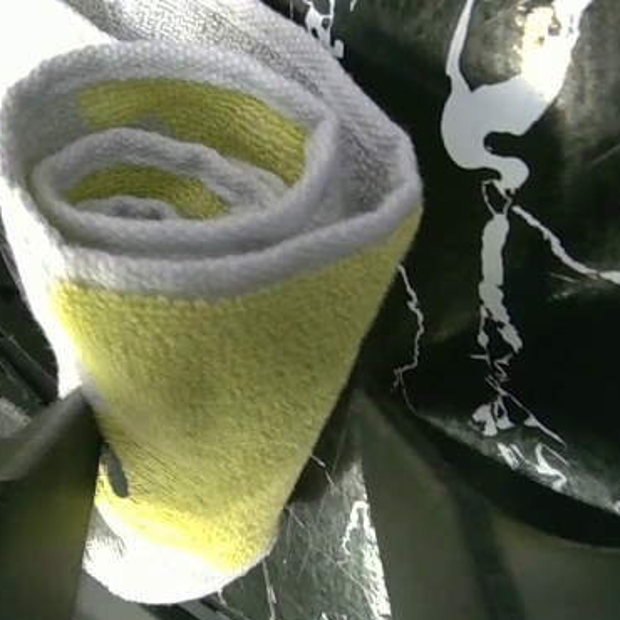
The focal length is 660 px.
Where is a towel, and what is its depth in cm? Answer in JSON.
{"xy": [205, 198], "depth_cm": 12.6}
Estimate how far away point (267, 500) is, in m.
0.143
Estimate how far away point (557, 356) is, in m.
0.117
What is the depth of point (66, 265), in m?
0.097
